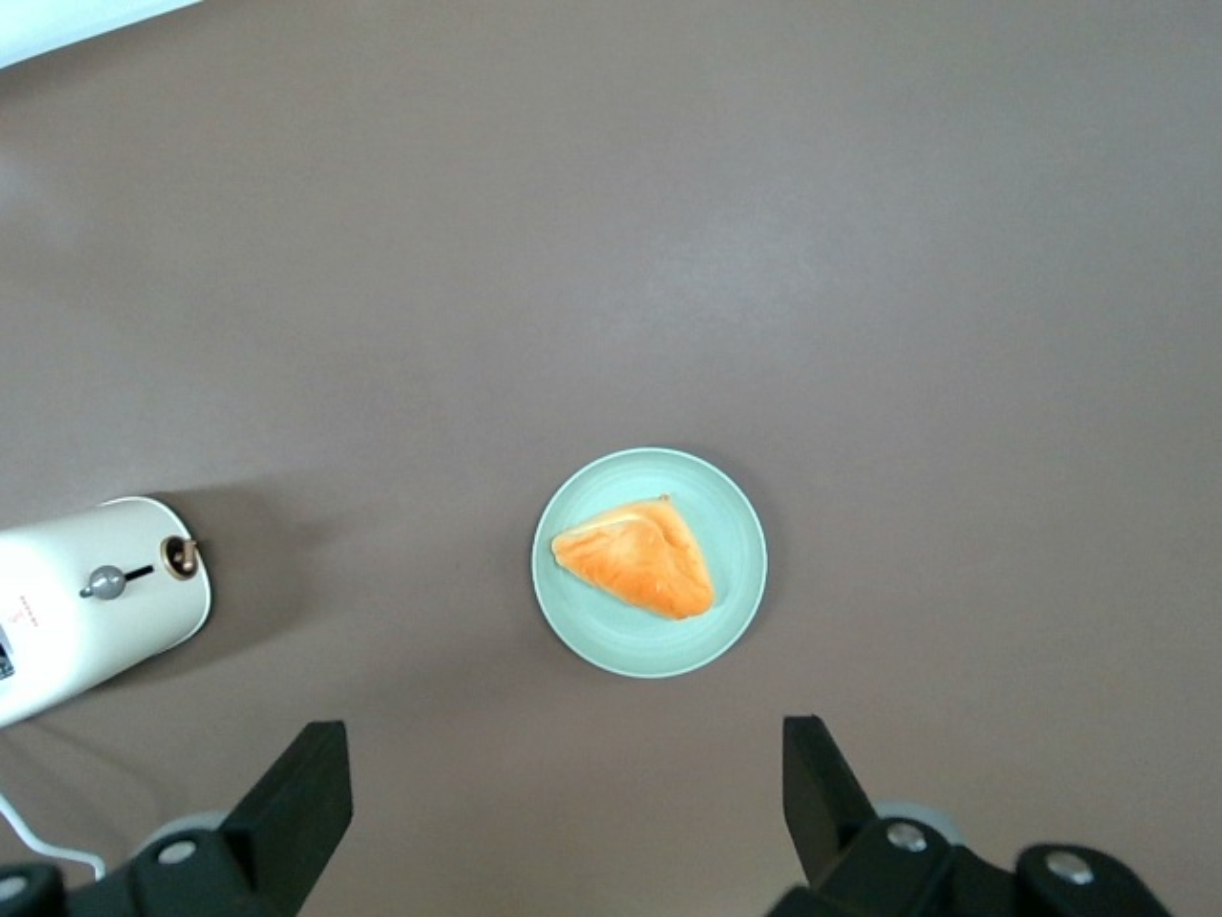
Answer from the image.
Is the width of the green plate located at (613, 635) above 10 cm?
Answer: yes
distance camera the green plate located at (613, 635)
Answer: It's roughly 64.1 cm from the lens.
